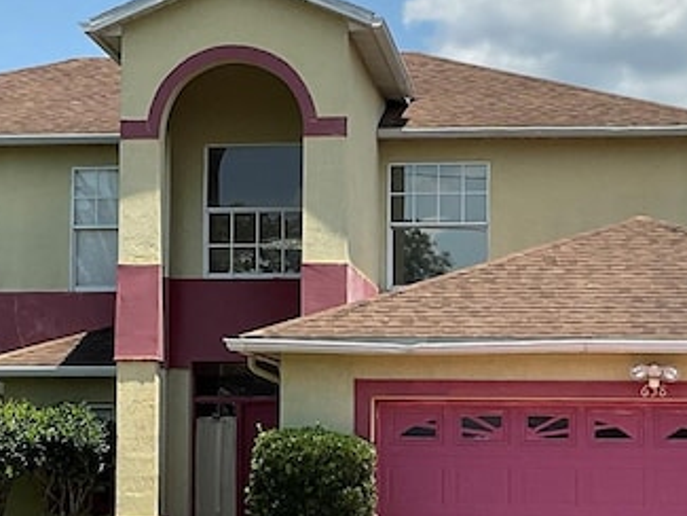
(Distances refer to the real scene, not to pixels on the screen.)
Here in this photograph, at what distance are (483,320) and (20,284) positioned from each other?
24.6 ft

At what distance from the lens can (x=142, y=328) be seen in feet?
60.2

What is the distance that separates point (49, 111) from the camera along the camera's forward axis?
71.7 ft

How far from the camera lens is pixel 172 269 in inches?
783

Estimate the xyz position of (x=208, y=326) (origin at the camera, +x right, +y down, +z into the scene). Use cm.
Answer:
(-167, 85, 1965)

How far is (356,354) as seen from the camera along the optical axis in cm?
1579

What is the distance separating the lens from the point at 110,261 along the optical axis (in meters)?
20.9

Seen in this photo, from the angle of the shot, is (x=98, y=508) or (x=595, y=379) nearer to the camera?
(x=595, y=379)

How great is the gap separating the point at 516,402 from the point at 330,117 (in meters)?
4.21

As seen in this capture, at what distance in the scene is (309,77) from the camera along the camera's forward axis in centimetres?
1829

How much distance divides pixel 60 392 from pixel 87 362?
68 cm

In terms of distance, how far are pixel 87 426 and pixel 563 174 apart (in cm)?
702

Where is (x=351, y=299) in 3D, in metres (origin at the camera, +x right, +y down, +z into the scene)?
(0.10, 0.48, 18.61)

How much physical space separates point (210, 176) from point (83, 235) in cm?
202

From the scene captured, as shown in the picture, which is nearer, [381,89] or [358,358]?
[358,358]

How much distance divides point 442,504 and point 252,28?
6.03 metres

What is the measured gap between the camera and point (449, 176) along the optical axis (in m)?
21.0

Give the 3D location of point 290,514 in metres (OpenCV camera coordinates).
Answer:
(-0.51, 2.46, 15.21)

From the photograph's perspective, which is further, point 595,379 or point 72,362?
point 72,362

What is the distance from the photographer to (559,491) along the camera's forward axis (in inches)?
622

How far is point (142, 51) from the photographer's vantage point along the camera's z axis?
60.5 ft
